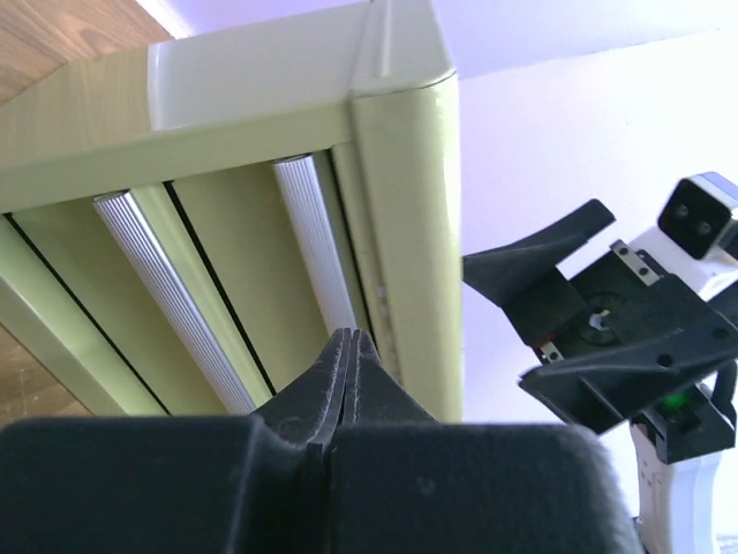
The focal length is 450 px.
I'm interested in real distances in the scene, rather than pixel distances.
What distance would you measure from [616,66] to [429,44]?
805 millimetres

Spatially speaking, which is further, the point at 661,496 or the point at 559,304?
the point at 661,496

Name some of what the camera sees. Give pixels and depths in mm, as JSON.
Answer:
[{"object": "silver drawer handle", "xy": [319, 248], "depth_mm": 171}]

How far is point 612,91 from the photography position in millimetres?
785

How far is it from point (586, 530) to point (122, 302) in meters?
0.204

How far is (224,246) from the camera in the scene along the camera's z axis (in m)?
0.177

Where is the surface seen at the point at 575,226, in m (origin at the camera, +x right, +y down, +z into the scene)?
(0.140, -0.038, 0.309)

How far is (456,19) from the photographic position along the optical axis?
0.650 meters

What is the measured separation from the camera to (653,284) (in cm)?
28.7

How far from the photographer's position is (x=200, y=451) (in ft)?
0.105

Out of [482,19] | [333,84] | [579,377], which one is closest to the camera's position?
[333,84]

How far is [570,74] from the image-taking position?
2.579 feet

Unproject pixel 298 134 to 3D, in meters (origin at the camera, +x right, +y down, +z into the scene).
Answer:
(-0.023, -0.046, 0.141)

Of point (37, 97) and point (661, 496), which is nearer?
point (37, 97)

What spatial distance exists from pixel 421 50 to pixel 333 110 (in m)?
0.042

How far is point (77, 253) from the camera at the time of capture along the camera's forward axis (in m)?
0.174

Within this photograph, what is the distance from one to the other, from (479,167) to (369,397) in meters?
0.774

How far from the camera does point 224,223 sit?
0.557ft
